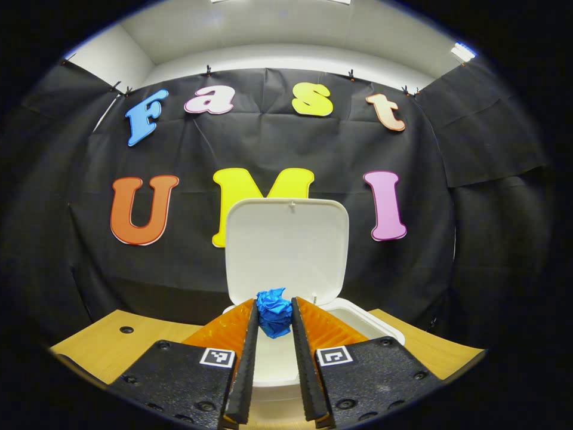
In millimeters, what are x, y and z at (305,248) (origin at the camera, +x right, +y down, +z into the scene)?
(28, 54, 271)

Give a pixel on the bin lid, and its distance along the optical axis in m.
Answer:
(287,248), 0.267 m

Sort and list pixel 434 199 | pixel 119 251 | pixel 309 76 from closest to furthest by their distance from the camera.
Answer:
pixel 119 251
pixel 434 199
pixel 309 76

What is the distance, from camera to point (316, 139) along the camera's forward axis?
673 mm

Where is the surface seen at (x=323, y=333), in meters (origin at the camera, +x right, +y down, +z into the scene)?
(0.022, 0.076, 0.087)

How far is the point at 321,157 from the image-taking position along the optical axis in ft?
2.185

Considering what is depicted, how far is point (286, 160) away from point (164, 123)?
20.94 inches

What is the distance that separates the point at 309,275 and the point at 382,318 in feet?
1.749

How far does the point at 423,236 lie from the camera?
617 millimetres

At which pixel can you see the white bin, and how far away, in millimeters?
[362, 322], 193 millimeters

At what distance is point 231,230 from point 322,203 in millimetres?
135

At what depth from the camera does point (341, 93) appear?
0.723m

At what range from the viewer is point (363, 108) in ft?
2.347

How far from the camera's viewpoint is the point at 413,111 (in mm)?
674

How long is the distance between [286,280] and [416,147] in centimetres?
84.4

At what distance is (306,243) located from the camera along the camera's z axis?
0.271 m

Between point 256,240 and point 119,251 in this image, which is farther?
point 119,251

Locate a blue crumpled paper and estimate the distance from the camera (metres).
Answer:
(274, 312), 0.125 metres

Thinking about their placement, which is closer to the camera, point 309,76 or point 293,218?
point 293,218

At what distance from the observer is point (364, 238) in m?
0.651
